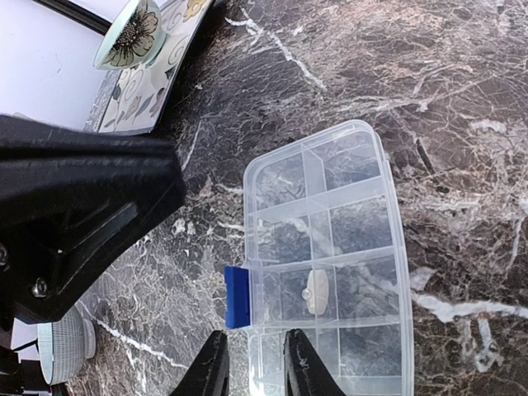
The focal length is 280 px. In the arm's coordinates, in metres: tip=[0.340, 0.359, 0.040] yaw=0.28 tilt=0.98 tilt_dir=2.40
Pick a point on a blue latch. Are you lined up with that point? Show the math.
Blue latch: at (237, 276)
Going straight down, the gripper lands at: (301, 332)
Error right in the picture ≈ -0.011 m
Error up in the picture ≈ 0.025 m
Picture right, in the arm's axes = (cos(yaw), sin(yaw)) = (cos(0.28), sin(0.28)) = (0.961, 0.276)
Picture up, in the arm's axes = (-sin(yaw), cos(yaw)) = (-0.276, 0.961)
Move = error right × picture right + error up × picture up = -0.011 × (0.961, 0.276) + 0.025 × (-0.276, 0.961) = (-0.017, 0.021) m
Goal = tip + move = (0.340, 0.359) + (-0.017, 0.021) = (0.323, 0.380) m
Distance to move = √((-0.017)² + 0.021²) = 0.027 m
Lined up (within 0.02 m)? 0.027 ≥ 0.02, so no
